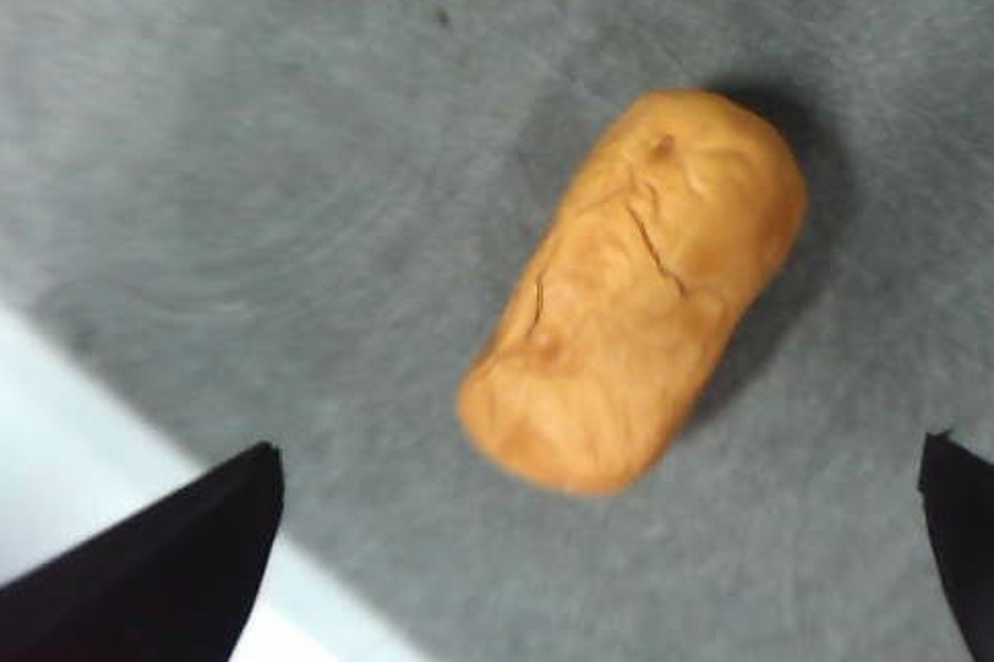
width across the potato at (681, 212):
0.042 m
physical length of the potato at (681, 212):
0.090 m
